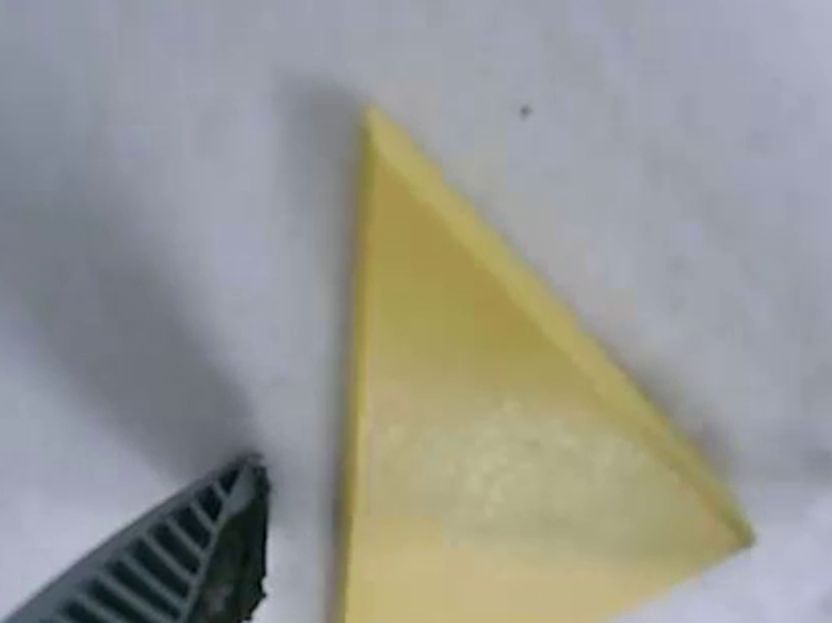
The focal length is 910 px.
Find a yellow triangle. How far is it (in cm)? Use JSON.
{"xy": [496, 465], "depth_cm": 11.3}
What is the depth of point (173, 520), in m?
0.106
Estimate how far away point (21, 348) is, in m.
0.107
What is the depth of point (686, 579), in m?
0.121
